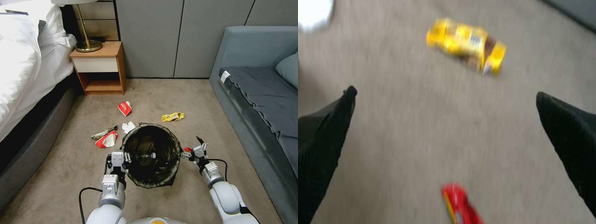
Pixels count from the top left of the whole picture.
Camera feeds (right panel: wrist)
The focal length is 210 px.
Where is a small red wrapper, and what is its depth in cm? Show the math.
Location: (462, 214)
Edges: (451, 217), (472, 205)
Size in the image = √((472 − 451)² + (217 − 205)²) = 24 px
Real size ≈ 3.2 cm
Depth = focal length × real size ÷ size in the image = 210 × 3.2 ÷ 24 = 28.0 cm
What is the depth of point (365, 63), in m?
0.367
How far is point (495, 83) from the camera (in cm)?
44.7
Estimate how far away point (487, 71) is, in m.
0.462
